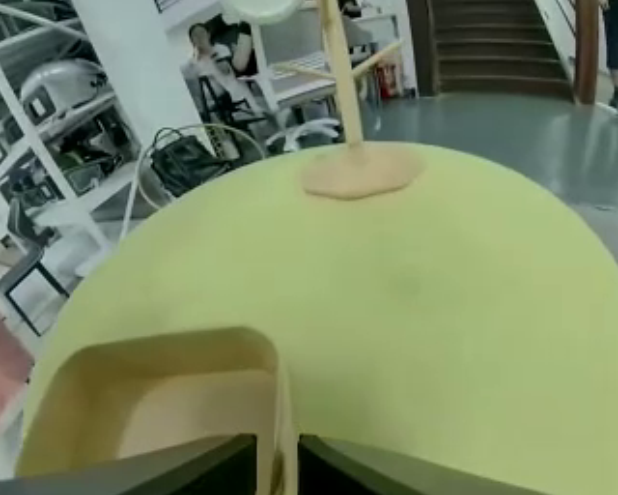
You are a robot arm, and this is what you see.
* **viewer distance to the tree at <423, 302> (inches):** Not in frame
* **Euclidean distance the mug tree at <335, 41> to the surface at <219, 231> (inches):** 10.1
